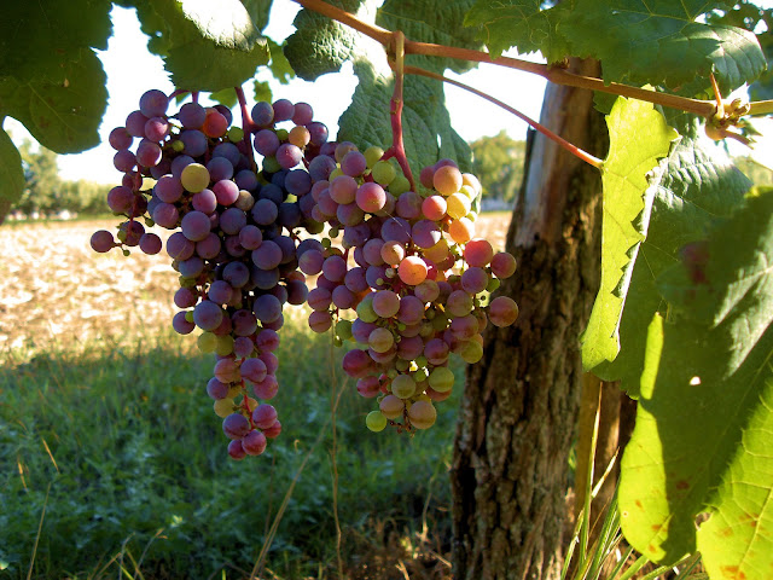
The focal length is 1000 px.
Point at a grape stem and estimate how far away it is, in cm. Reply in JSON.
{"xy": [516, 112], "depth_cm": 54.7}
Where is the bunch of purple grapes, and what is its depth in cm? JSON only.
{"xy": [225, 235], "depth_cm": 51.3}
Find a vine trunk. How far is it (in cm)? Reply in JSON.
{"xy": [532, 361], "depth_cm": 105.4}
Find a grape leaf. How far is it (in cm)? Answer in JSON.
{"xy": [623, 216], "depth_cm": 50.6}
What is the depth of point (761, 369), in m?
0.45
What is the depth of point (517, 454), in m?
1.05
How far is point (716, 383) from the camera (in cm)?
43.8
